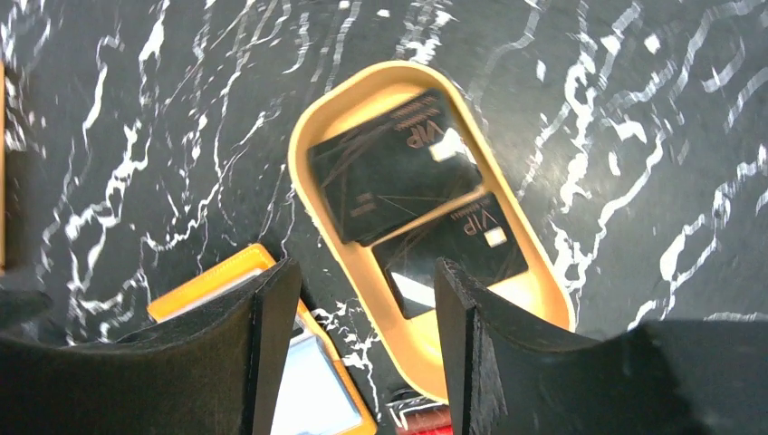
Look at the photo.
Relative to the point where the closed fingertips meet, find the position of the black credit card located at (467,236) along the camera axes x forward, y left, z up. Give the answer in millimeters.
95, -59, 9

